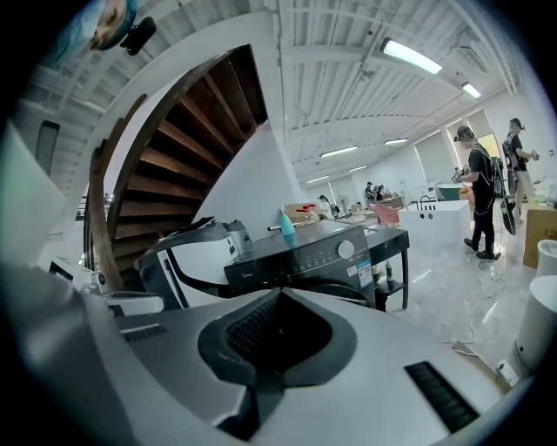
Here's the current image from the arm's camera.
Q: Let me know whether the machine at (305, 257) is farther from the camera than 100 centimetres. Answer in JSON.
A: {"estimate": false}
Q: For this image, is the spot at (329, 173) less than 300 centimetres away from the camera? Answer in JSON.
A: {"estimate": false}
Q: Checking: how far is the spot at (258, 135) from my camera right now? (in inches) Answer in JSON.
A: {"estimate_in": 73.3}
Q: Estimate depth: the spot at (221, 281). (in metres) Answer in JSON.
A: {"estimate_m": 0.695}
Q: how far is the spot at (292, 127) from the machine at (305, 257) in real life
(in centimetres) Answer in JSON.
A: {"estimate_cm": 286.5}
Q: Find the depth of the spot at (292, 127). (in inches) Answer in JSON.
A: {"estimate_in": 93.1}
